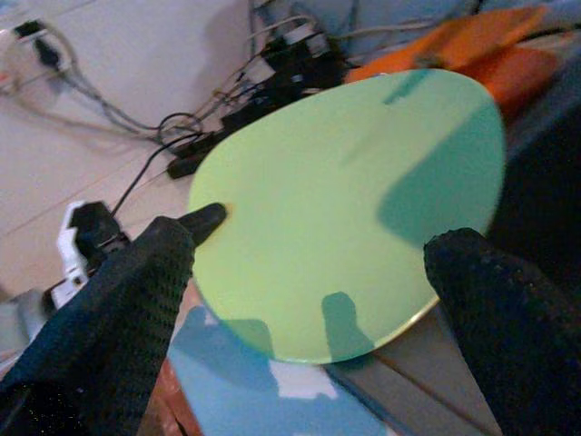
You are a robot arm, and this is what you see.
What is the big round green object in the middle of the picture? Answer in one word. Plate
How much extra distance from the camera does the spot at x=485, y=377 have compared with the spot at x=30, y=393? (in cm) 2.3 cm
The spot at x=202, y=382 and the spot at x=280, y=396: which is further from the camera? the spot at x=202, y=382
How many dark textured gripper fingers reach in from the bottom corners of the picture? Two fingers
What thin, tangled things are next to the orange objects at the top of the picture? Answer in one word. Cables
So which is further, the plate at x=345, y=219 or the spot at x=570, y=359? the plate at x=345, y=219
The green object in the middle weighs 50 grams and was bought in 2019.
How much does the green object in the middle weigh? The green object weighs 50 grams.
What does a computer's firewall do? It monitors network traffic and blocks connections that are not allowed.
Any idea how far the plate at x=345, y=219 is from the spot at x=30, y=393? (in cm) 18.7 cm
